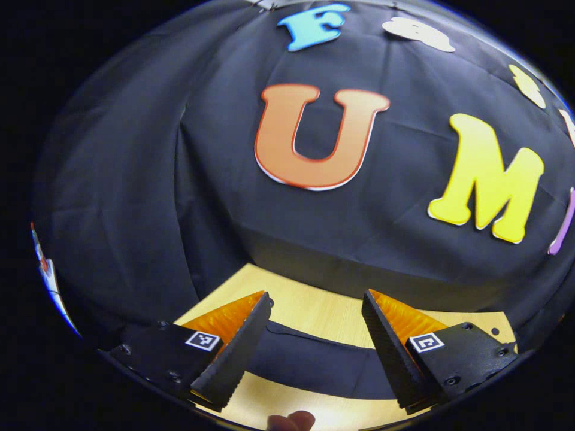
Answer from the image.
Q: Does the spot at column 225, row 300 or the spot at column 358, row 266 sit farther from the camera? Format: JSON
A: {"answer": "spot at column 225, row 300"}
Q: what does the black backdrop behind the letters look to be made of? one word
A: fabric
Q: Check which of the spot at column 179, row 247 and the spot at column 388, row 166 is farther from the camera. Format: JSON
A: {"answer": "spot at column 179, row 247"}
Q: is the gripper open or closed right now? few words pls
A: open, jaws apart
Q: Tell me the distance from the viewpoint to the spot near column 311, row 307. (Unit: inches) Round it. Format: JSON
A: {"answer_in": 18}
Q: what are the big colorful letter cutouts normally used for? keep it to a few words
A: decoration or teaching the alphabet
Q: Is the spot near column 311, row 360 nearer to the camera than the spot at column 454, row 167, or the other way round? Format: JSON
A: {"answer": "spot at column 454, row 167"}
